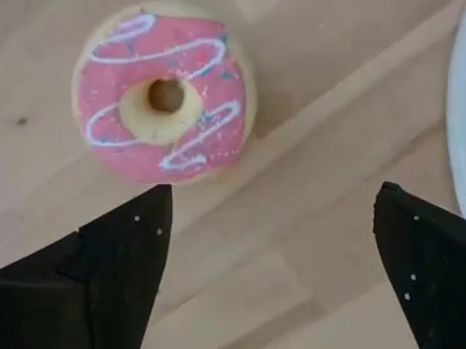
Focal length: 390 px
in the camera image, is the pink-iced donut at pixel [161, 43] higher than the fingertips yes
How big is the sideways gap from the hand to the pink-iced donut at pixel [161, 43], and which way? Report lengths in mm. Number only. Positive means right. -41
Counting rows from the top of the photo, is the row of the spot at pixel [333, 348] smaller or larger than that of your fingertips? larger
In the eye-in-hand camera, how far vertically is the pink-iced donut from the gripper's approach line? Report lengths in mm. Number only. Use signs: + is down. -37
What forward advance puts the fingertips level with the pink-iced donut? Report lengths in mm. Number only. 61
